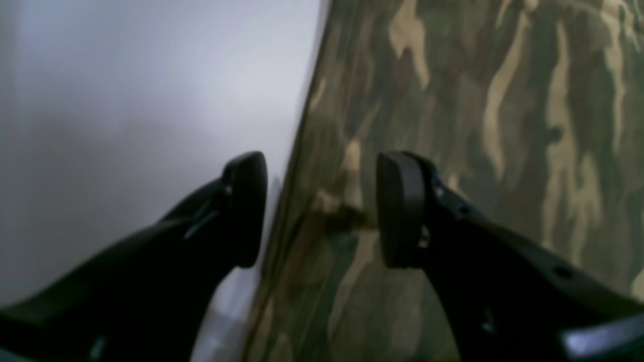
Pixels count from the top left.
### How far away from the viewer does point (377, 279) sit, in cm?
Roughly 13 centimeters.

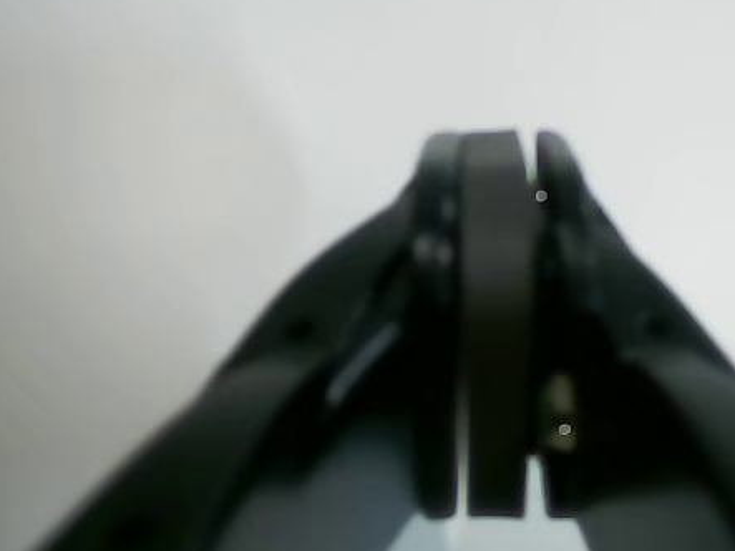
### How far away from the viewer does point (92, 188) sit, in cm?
Roughly 16 centimeters.

